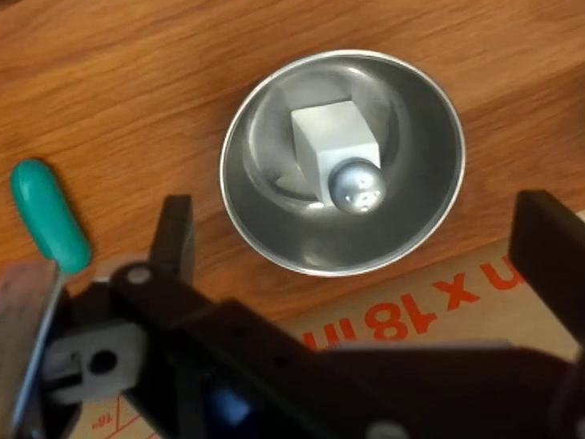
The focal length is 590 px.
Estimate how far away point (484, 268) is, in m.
0.377
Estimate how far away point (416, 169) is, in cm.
32.7
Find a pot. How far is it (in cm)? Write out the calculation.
Pixel: (422, 183)
Opposite edges: (342, 50), (342, 276)
Size in pixels = 276 − 50 = 226 px
Real size ≈ 12.2 cm
Depth = focal length × real size / size in pixels = 590 × 12.2 / 226 = 31.8 cm
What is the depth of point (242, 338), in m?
0.090
